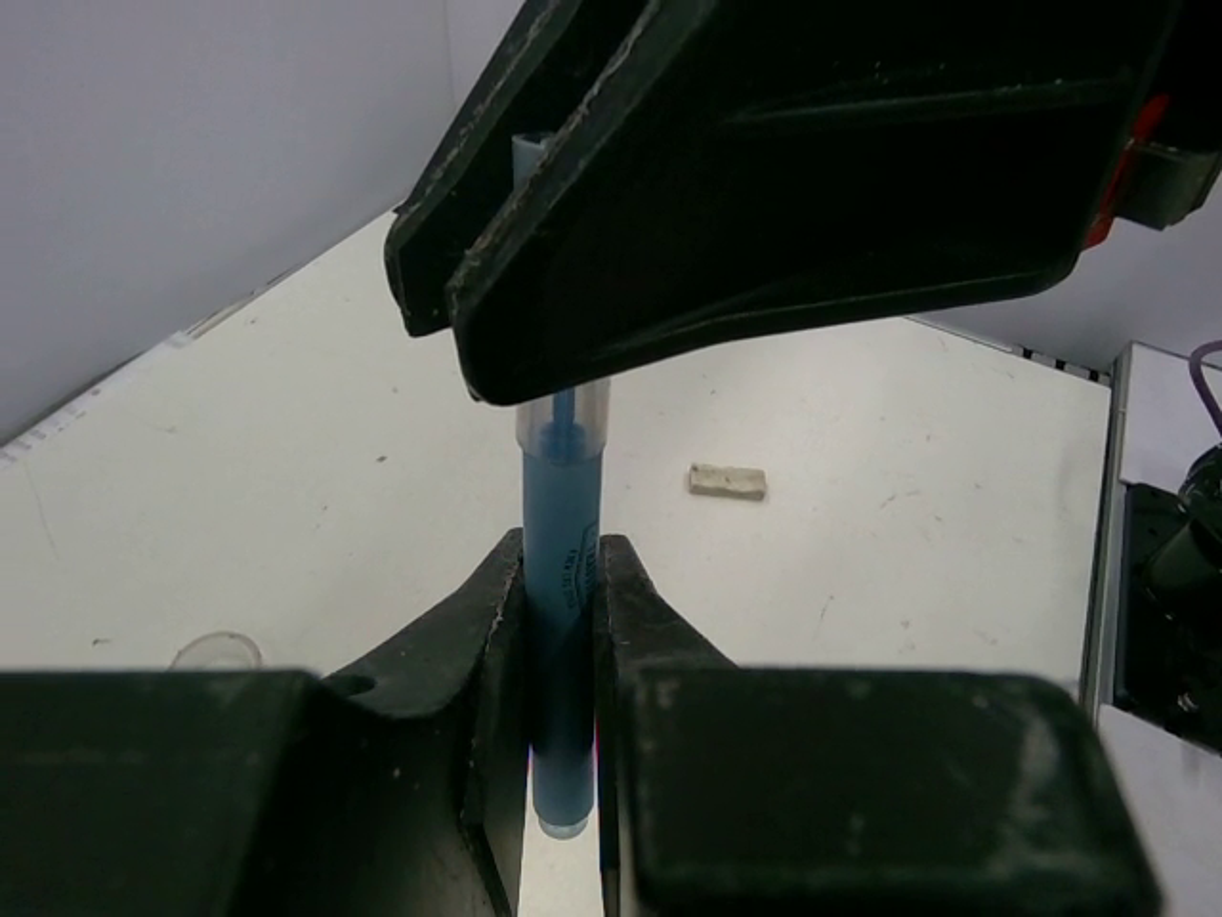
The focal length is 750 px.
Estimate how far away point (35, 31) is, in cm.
47.0
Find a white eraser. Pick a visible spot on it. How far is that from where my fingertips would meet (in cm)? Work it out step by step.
Where the fingertips would meet: pixel (569, 550), depth ≈ 14.9 cm
White eraser: pixel (707, 478), depth ≈ 54.2 cm
Ahead = object depth − fingertip depth = 54.2 − 14.9 = 39.3 cm
Right of the fingertips ≈ 8.5 cm
Down from the fingertips ≈ -0.7 cm
Total distance = √(ahead² + right² + down²) = √(39.3² + 8.5² + (-0.7)²) = 40.2 cm
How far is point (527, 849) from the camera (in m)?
0.381
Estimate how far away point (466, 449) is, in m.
0.558
